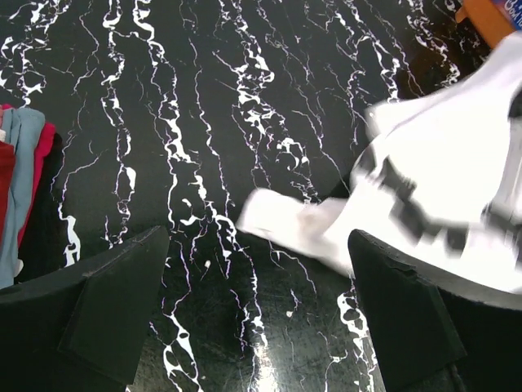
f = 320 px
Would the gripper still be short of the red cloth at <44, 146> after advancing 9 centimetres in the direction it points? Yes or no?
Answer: Yes.
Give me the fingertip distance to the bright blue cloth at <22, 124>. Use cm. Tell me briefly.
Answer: Measured at the fingertips, my distance to the bright blue cloth at <22, 124> is 27.4 centimetres.
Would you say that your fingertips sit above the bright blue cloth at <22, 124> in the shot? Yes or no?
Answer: No.
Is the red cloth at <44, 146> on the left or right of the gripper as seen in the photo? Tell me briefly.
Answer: Relative to the end effector, the red cloth at <44, 146> falls on the left.
